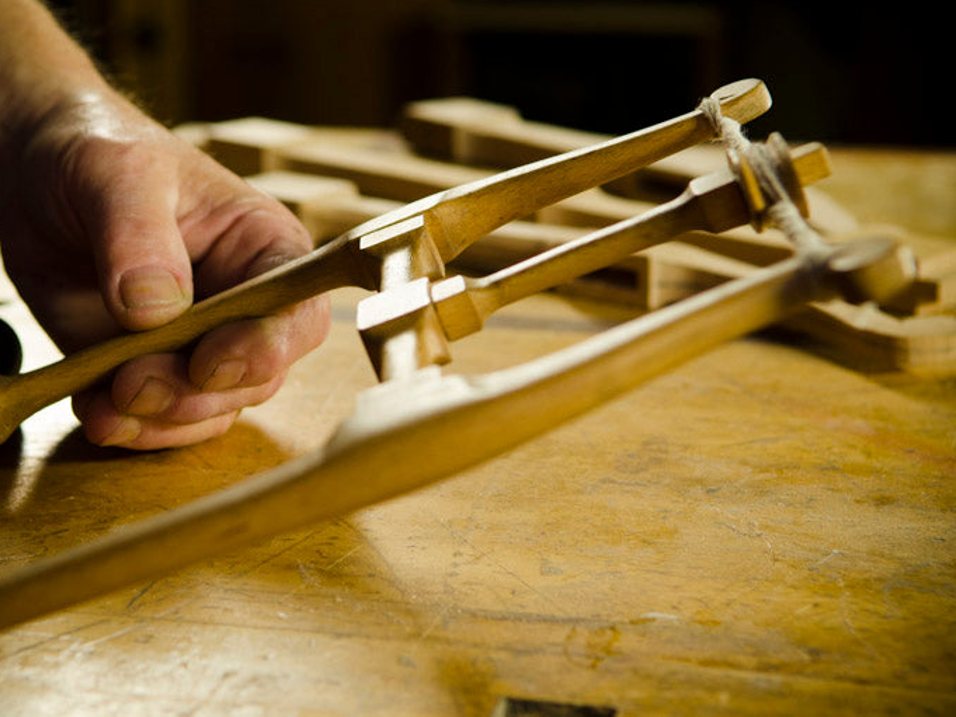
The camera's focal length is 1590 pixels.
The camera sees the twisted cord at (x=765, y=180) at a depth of 45.9 centimeters.
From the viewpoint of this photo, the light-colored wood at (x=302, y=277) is 52.9 centimeters away.
